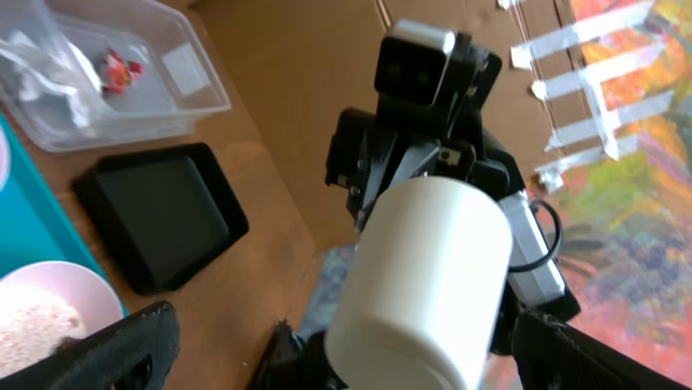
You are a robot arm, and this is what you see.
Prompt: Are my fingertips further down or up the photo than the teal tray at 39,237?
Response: down

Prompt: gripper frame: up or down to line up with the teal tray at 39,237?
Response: down

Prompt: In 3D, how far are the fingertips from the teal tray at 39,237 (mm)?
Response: 405

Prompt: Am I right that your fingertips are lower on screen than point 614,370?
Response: no

